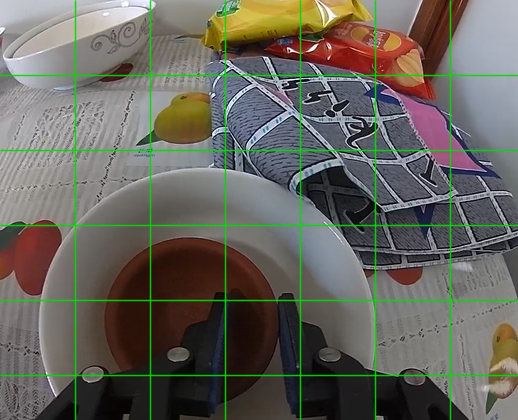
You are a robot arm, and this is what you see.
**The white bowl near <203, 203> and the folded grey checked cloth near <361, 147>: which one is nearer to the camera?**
The white bowl

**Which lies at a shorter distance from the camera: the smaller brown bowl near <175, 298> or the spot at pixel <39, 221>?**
The smaller brown bowl near <175, 298>

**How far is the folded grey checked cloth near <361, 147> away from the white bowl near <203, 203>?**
12.8 cm

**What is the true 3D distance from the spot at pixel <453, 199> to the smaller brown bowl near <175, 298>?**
21.2 cm

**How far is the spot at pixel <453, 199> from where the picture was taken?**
18.6 cm

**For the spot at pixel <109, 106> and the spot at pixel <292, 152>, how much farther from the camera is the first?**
11.1 cm

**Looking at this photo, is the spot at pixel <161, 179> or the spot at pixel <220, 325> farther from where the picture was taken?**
The spot at pixel <161, 179>

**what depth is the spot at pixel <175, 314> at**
11.0 cm

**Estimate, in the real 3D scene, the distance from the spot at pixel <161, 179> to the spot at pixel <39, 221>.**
12.0 cm

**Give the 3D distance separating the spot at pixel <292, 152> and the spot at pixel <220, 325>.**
7.1 cm

